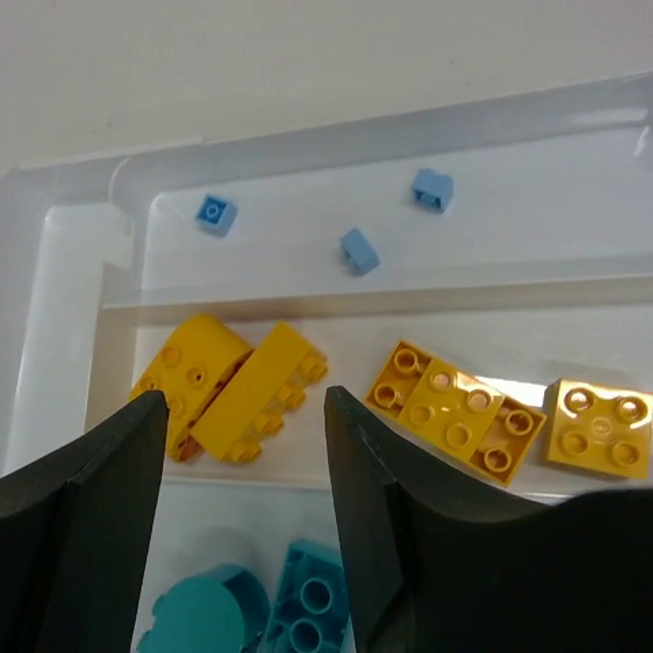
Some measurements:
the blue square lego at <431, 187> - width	1.9 centimetres.
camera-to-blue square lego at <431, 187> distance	24.0 centimetres.
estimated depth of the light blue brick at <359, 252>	24.4 centimetres.
